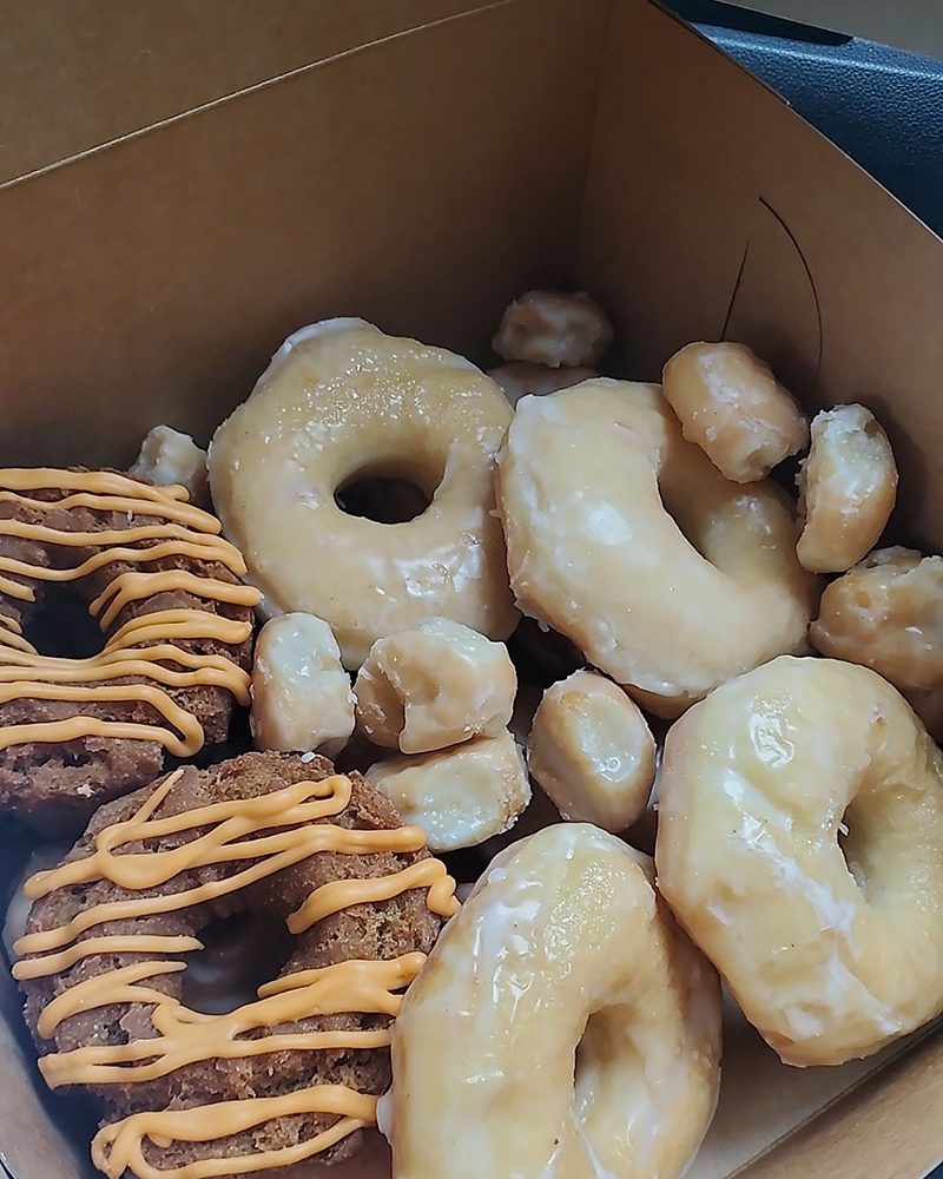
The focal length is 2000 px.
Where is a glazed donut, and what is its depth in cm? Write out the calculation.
Position in the image: (349, 440)
Edges: (299, 331), (427, 617)
Apparent size = √((427 − 299)² + (617 − 331)²) = 313 px
Physical size ≈ 8.1 cm
Distance = focal length × physical size ÷ apparent size = 2000 × 8.1 ÷ 313 = 51.8 cm
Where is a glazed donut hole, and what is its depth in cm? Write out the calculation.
Position in the image: (844, 489)
Edges: (831, 572), (858, 406)
Apparent size = √((858 − 831)² + (572 − 406)²) = 168 px
Physical size ≈ 4.2 cm
Distance = focal length × physical size ÷ apparent size = 2000 × 4.2 ÷ 168 = 50.0 cm
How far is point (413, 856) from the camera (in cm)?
46.6
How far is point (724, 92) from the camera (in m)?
0.519
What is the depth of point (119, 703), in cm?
47.6
